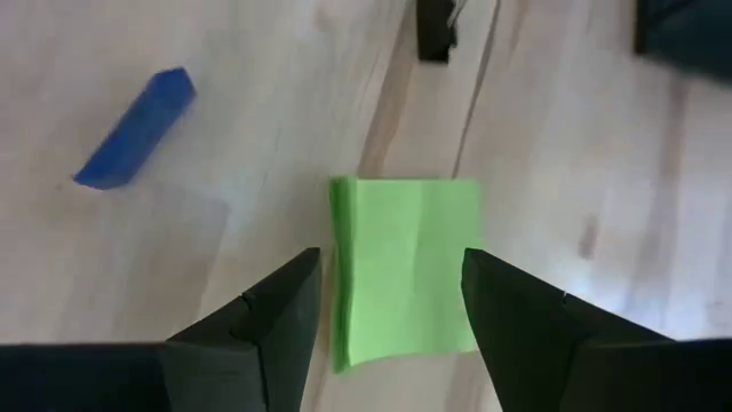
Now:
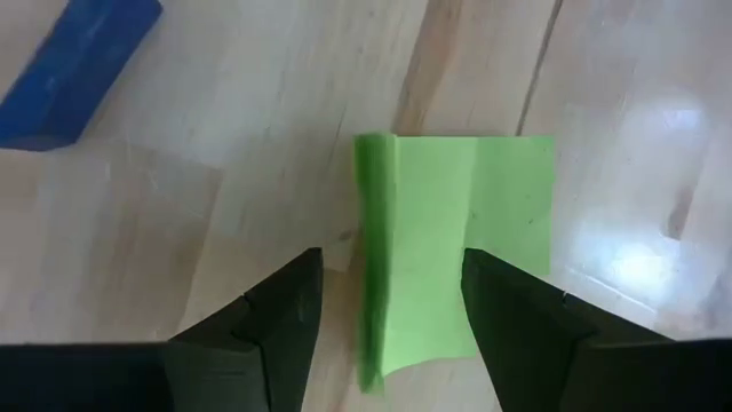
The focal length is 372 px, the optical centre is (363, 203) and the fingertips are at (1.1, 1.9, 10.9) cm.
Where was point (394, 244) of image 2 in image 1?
[360, 259]
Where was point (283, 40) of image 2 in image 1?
[278, 111]
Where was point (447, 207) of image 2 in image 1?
[400, 232]
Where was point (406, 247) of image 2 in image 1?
[368, 264]
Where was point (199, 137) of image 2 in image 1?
[216, 180]
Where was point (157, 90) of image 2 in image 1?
[189, 147]
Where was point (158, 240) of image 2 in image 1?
[181, 256]
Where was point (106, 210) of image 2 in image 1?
[145, 232]
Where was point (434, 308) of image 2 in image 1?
[391, 310]
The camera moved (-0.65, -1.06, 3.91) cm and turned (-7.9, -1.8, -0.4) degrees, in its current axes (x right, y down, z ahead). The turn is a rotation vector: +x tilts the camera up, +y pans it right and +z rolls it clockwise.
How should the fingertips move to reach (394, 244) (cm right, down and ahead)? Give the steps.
Same point in image 1: (360, 259)
Lens distortion: small
With the camera's turn undone = (360, 259) rotated by (7.9, 1.8, 0.4) degrees = (371, 207)
Shift in y = 207 - 244 = -37 px
Pixels from centre = 207 - 203 = 4 px
Depth = (focal length · move down - pixels from centre · move ahead) / shift = (372 · (-1.06) - 4 · 3.91) / (-37) = (-394.32 - 15.64) / (-37) = -409.96 / (-37) = 11.1 cm
Right of the camera = (x - centre x) · depth / focal length = (394 - 363) · 11.1 / 372 = 0.9 cm
Down from the camera = (y - centre y) · depth / focal length = (244 - 203) · 11.1 / 372 = 1.2 cm
Offset = (right, down, depth) - fingertips = (0.9, 1.2, 11.1) - (1.1, 1.9, 10.9) = (-0.2, -0.7, 0.2) cm
Is that point where the fingertips would close? yes
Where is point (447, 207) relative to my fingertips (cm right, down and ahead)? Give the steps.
Same point in image 1: (400, 232)
Lens distortion: small
With the camera's turn undone = (400, 232) rotated by (7.9, 1.8, 0.4) degrees = (412, 181)
Shift in x = 412 - 447 = -35 px
Pixels from centre = 412 - 363 = 49 px
Depth = (focal length · move right - pixels from centre · move ahead) / shift = (372 · (-0.65) - 49 · 3.91) / (-35) = (-241.8 - 191.59) / (-35) = -433.39 / (-35) = 12.4 cm
Right of the camera = (x - centre x) · depth / focal length = (447 - 363) · 12.4 / 372 = 2.8 cm
Down from the camera = (y - centre y) · depth / focal length = (207 - 203) · 12.4 / 372 = 0.1 cm
Offset = (right, down, depth) - fingertips = (2.8, 0.1, 12.4) - (1.1, 1.9, 10.9) = (1.7, -1.8, 1.5) cm
Is that point where the fingertips would close? no
